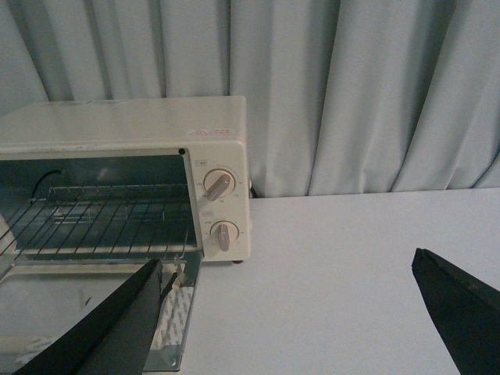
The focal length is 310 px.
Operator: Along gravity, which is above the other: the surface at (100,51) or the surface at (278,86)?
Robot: surface at (100,51)
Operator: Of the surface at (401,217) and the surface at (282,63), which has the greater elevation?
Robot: surface at (282,63)
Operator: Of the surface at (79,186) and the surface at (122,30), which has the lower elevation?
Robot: surface at (79,186)
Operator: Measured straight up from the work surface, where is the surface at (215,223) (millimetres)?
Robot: 96
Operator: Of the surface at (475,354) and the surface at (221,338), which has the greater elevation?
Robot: surface at (475,354)
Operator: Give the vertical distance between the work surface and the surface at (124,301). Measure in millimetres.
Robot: 270
